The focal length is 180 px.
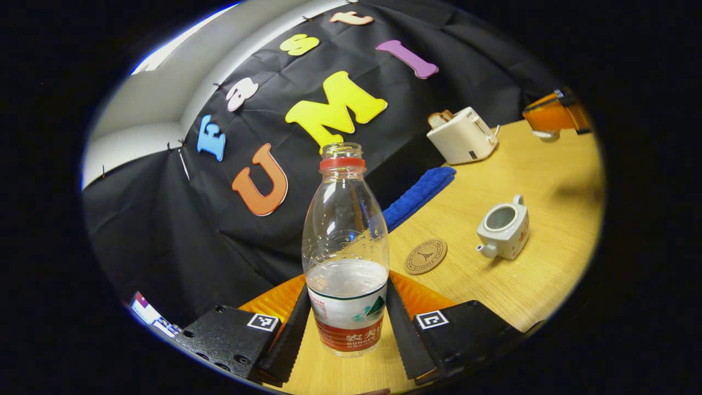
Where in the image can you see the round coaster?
(426, 255)

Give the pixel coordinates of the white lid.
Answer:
(543, 135)

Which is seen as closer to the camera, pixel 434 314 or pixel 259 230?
pixel 434 314

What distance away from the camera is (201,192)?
692 millimetres

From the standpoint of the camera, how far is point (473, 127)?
34.6cm

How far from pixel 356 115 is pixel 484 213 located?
549mm

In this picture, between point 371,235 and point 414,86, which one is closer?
point 371,235

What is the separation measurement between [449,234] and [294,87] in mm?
823

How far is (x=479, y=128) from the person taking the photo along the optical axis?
344mm

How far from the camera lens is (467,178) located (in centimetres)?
43.1

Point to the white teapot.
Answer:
(504, 227)

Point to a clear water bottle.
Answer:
(346,242)

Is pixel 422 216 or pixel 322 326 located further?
pixel 422 216

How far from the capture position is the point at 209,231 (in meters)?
0.64

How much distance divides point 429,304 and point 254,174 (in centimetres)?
78.7

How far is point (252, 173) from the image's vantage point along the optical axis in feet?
2.23

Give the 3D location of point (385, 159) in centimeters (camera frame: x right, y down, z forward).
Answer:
(12.4, -16.2, 59.2)

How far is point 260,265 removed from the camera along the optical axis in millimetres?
700

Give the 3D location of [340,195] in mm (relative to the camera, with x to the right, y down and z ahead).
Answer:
(-5, -3, 99)

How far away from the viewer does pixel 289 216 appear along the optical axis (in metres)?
0.67

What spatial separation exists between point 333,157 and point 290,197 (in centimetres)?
60.7
